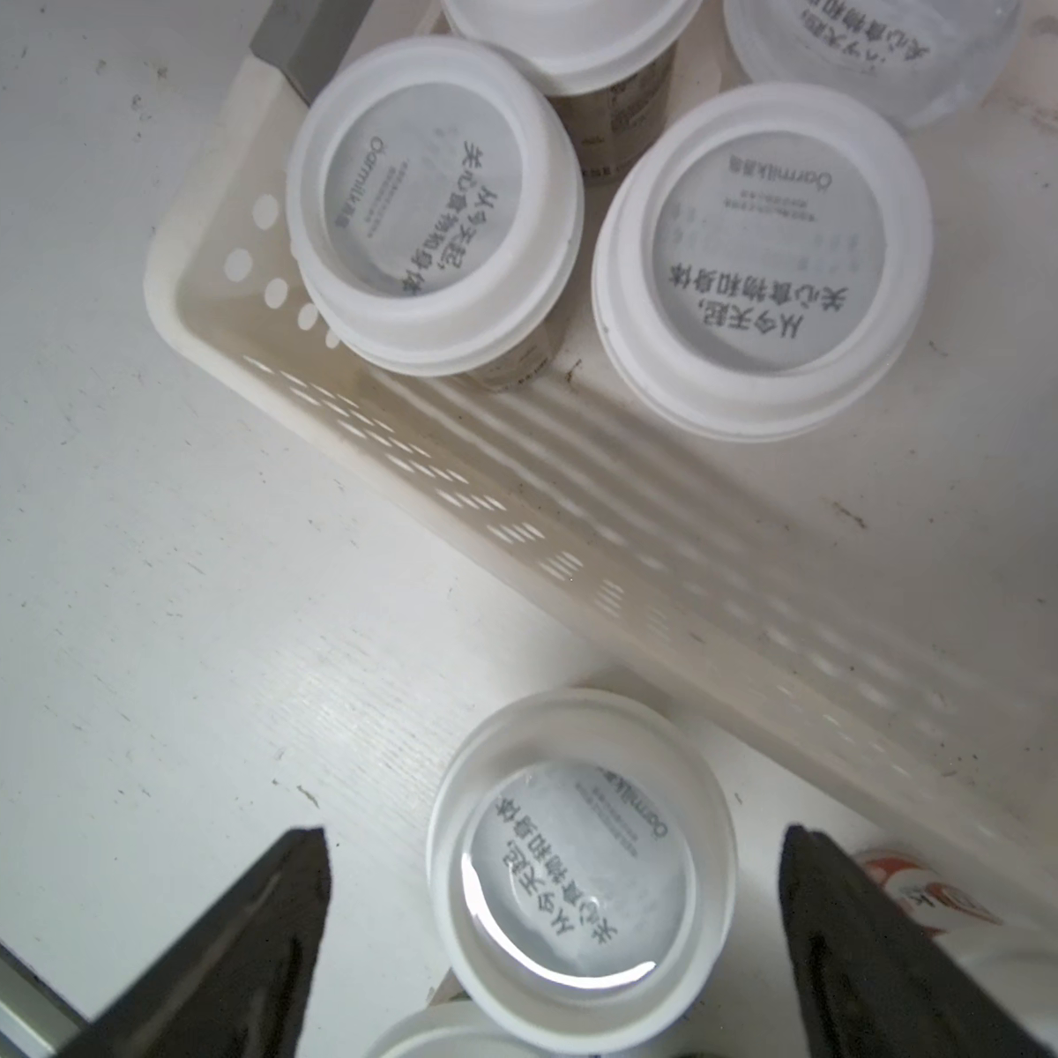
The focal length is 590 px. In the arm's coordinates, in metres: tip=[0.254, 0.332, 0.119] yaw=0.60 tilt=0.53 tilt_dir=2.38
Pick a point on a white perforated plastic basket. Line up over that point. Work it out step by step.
White perforated plastic basket: pixel (1022, 600)
Where the gripper would land: (566, 773)
Gap right in the image ≈ 0.139 m
Gap up in the image ≈ 0.035 m
Image right, in the arm's axes = (cos(yaw), sin(yaw)) = (cos(0.60), sin(0.60)) = (0.825, 0.565)
Image up, in the arm's axes = (-sin(yaw), cos(yaw)) = (-0.565, 0.825)
Move = gap right × image right + gap up × image up = 0.139 × (0.825, 0.565) + 0.035 × (-0.565, 0.825) = (0.095, 0.107) m
New position = tip + move = (0.254, 0.332) + (0.095, 0.107) = (0.349, 0.439) m
Distance to move = √(0.095² + 0.107²) = 0.143 m
Already lined up (within 0.02 m)? 0.143 ≥ 0.02, so no
